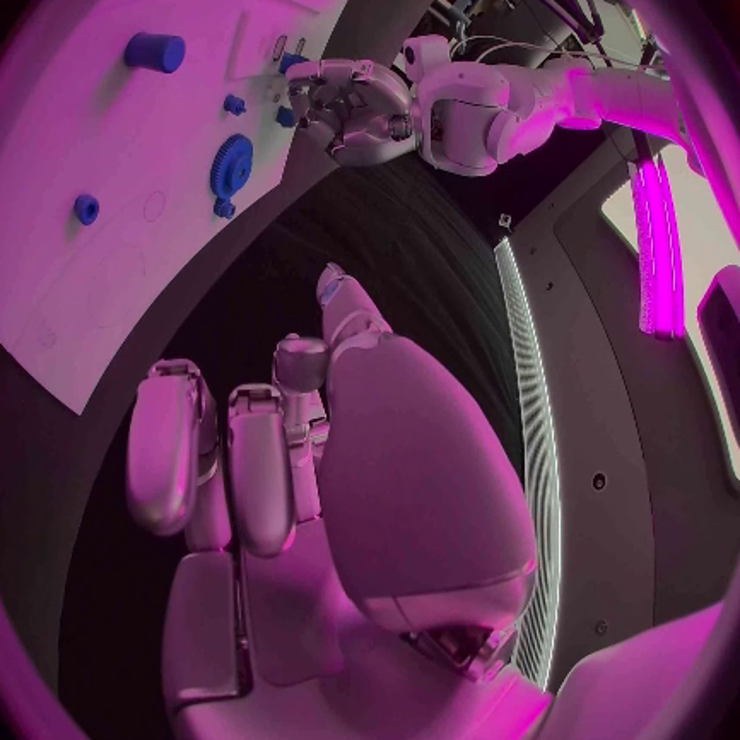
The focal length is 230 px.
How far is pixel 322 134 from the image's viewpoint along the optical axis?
36.9 cm

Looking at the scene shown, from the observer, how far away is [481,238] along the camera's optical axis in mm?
2529

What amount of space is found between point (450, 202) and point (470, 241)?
472 millimetres

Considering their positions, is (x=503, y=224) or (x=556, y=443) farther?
(x=503, y=224)

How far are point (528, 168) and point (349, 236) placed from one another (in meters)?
2.910

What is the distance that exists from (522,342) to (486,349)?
69.9 cm

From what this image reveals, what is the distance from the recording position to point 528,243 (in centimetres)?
224.1

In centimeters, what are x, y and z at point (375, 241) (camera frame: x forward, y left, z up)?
(103.3, -2.8, 48.6)

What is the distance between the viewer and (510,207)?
97.49 inches

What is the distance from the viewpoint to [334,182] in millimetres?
1013

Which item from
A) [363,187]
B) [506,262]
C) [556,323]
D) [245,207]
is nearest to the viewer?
[245,207]

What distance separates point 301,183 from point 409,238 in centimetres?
95.1

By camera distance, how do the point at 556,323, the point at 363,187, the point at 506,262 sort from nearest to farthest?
the point at 363,187 → the point at 556,323 → the point at 506,262

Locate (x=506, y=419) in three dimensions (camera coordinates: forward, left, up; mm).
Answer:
(1390, -921, -259)

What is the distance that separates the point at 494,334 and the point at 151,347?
1.936 meters

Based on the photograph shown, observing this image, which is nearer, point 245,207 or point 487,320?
point 245,207

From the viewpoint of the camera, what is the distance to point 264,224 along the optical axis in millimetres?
387

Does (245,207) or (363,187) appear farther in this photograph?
(363,187)

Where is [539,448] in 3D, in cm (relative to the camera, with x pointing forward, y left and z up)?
(135.3, -120.3, -43.1)

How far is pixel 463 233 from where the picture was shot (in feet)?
6.818

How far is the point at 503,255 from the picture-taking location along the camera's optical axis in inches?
102.25

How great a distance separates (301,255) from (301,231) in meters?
0.100

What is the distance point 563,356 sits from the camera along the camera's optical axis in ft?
4.718
